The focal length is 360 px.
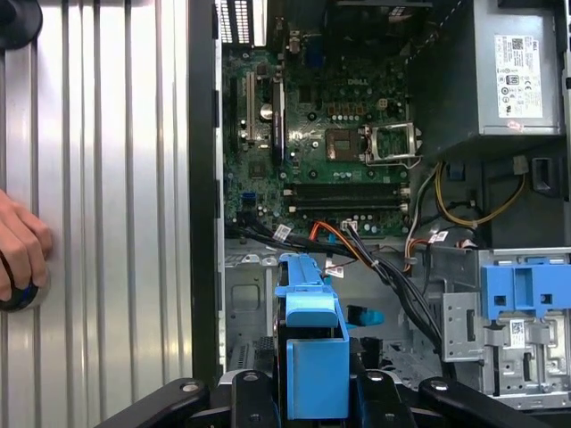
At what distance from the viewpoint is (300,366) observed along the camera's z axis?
116 mm

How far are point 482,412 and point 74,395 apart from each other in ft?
1.64

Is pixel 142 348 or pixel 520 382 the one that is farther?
pixel 142 348

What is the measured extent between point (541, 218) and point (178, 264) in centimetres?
41.7

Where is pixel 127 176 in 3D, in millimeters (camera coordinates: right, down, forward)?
(-202, -53, 456)

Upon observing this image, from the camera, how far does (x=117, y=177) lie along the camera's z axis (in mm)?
456

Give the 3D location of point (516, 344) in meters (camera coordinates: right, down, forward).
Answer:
(0.205, 0.112, 0.308)

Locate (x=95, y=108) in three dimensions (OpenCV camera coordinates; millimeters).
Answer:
(-244, -143, 457)

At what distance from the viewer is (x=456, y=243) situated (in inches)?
16.16

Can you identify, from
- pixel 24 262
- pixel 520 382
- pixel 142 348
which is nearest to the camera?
pixel 520 382

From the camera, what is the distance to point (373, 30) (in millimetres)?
358

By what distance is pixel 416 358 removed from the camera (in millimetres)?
428

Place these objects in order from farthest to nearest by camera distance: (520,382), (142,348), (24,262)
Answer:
(142,348) → (24,262) → (520,382)

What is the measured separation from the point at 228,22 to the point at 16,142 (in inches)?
12.29

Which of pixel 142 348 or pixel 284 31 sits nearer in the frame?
pixel 284 31

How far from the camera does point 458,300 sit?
0.31 m

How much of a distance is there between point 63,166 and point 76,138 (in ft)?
0.13

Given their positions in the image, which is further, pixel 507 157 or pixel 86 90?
pixel 86 90

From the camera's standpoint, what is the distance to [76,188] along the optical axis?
0.45 meters

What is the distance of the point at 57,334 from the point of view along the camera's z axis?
17.45 inches

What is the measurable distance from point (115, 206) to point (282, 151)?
23.4 cm

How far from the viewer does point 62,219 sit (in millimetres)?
450

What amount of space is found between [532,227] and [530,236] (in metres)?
0.01
